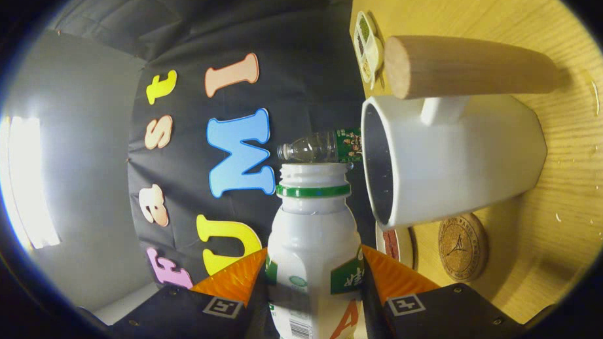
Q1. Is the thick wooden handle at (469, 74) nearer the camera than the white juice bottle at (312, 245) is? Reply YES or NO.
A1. YES

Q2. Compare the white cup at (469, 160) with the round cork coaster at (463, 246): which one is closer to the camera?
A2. the white cup

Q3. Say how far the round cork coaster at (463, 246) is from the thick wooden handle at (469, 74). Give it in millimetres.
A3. 168 millimetres

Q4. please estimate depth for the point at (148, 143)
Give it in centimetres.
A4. 95.9 centimetres

